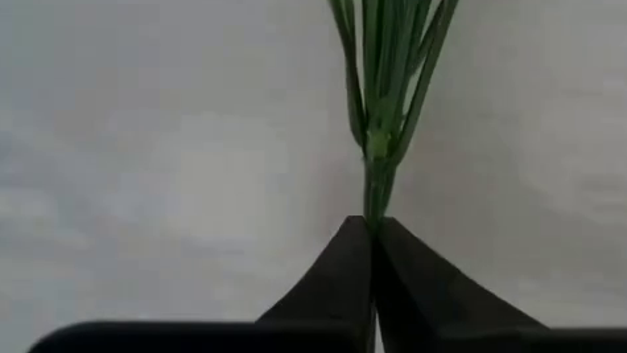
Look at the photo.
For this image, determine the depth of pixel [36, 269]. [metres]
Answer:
0.190 metres.
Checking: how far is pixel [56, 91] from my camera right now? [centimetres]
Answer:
17.8 centimetres.
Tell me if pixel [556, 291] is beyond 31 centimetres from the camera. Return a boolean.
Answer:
False
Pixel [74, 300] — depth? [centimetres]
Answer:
18.5 centimetres.
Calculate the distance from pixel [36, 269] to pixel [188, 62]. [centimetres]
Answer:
11.4 centimetres.
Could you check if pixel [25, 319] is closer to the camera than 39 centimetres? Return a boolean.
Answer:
True
